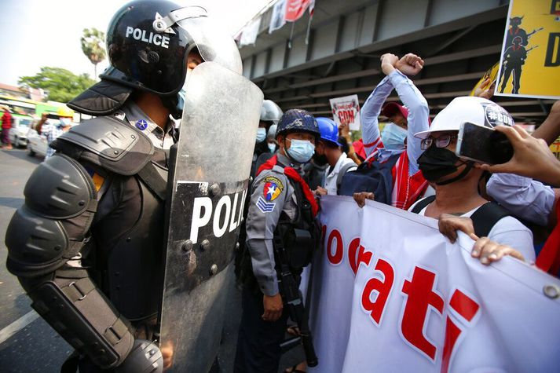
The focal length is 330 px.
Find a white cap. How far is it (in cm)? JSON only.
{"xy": [468, 115], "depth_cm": 108.9}
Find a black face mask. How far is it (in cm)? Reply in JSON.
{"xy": [441, 165], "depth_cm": 108.3}
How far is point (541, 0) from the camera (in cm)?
127.7
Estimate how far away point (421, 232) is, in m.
0.985
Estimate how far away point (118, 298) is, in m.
0.901
